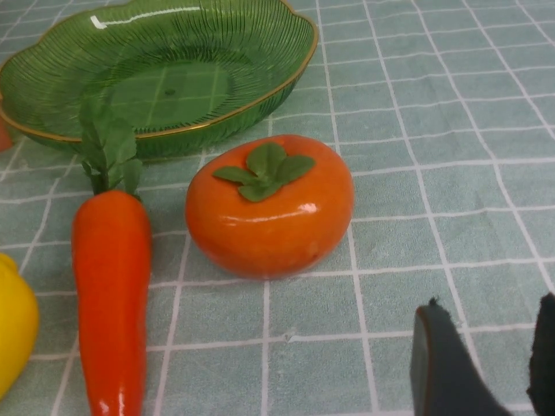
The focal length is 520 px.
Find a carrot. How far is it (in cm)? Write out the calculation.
Location: (111, 229)
Endpoints: (72, 259), (151, 259)
Size in pixels = 151 - 72 = 79 px
Physical size ≈ 3.8 cm
Depth = focal length * physical size / size in pixels = 520 * 3.8 / 79 = 25.0 cm
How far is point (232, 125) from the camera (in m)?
0.356
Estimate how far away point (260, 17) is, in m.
0.465
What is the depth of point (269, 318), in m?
0.261
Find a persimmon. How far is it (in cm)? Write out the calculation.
Location: (271, 194)
Endpoints: (190, 233), (352, 183)
Size in pixels = sqrt((352 - 190)^2 + (233 - 183)^2) = 170 px
Physical size ≈ 8.7 cm
Depth = focal length * physical size / size in pixels = 520 * 8.7 / 170 = 26.6 cm
